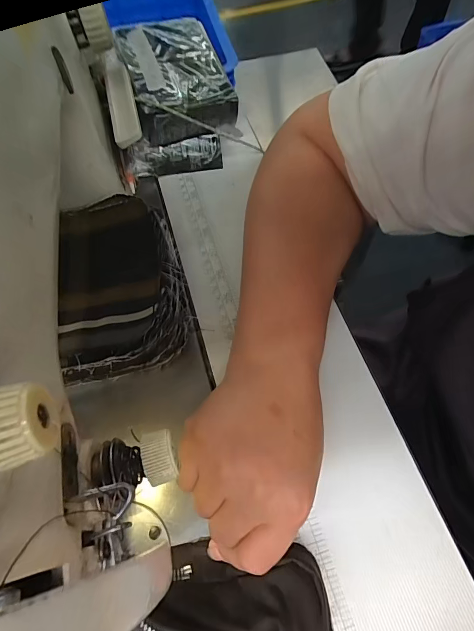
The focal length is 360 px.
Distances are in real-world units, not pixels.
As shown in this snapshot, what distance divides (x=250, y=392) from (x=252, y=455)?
0.039 m

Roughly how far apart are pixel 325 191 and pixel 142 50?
249 mm

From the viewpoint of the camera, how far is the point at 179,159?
1.221ft

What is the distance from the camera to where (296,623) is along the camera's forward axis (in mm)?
196

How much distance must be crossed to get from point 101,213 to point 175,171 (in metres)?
0.127

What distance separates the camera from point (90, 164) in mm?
284

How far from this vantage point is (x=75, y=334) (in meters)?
0.239

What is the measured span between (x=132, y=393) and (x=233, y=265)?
13.9 centimetres

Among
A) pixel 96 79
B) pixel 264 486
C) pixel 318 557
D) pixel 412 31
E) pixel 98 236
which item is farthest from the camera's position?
pixel 412 31

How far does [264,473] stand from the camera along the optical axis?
0.181 meters

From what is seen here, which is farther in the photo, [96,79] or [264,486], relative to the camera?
[96,79]

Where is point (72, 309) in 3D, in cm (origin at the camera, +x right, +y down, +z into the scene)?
(-11.5, -0.4, 25.2)

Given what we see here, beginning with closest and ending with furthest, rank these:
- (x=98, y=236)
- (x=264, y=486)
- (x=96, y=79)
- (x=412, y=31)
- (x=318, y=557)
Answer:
(x=264, y=486) < (x=318, y=557) < (x=98, y=236) < (x=96, y=79) < (x=412, y=31)

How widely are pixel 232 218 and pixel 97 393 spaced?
202mm

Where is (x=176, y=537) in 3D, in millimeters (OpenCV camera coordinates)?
(-39, 145, 236)

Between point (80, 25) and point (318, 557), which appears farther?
point (80, 25)

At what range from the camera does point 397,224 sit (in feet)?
0.936

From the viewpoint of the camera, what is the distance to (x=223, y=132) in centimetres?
35.4

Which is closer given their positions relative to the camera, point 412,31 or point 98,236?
point 98,236

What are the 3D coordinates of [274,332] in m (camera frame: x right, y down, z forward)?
(0.025, 0.012, 0.239)

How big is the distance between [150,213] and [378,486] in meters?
0.251

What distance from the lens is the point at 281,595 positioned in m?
0.202

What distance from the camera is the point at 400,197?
0.262 meters
